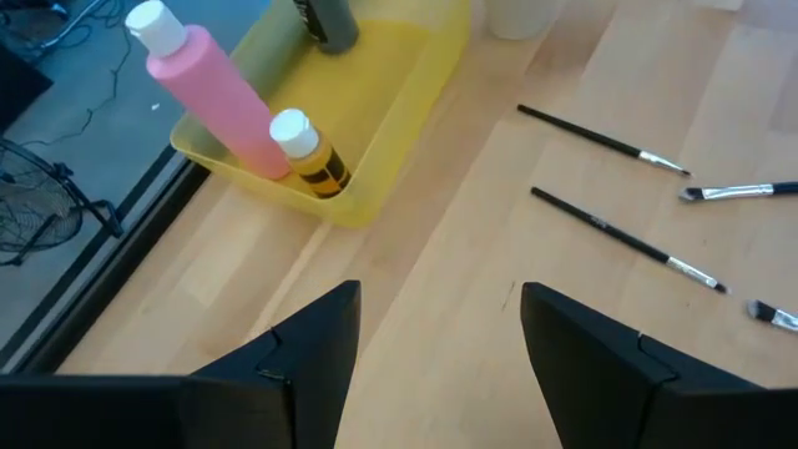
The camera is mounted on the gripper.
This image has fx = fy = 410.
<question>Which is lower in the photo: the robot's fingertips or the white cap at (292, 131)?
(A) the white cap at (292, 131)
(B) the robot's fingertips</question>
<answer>B</answer>
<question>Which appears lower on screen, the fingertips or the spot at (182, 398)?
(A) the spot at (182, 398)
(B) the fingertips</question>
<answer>A</answer>
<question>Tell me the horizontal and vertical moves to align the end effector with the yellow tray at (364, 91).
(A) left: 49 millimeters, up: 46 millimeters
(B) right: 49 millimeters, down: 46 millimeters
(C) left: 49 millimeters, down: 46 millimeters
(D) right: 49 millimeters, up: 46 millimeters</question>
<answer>A</answer>
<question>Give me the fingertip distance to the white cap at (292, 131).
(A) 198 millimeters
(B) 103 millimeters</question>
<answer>A</answer>
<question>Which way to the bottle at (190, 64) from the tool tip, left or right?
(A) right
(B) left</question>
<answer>B</answer>
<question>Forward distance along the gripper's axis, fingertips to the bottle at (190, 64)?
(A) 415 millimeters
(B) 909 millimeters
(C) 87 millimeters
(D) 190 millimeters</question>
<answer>D</answer>
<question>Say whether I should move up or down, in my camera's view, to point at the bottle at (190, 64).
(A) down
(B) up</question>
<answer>B</answer>
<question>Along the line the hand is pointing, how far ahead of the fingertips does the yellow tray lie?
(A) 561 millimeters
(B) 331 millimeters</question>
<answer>B</answer>
